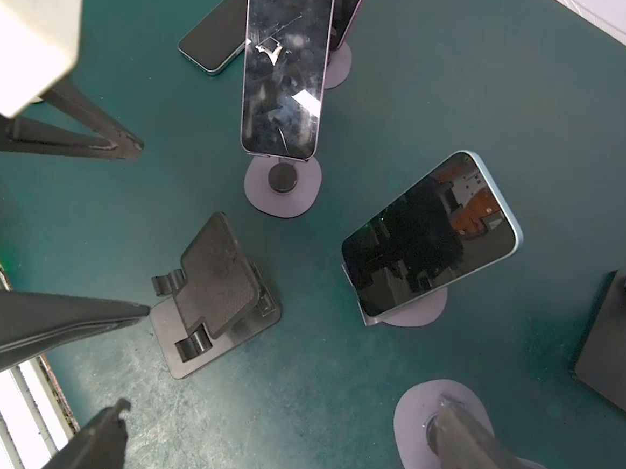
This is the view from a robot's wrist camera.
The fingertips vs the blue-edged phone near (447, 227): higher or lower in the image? lower
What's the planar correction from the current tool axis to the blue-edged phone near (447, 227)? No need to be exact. 12 cm right / 3 cm down
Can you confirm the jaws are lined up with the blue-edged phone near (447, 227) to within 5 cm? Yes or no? no
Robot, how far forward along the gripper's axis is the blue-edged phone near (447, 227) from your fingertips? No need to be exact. 16 cm
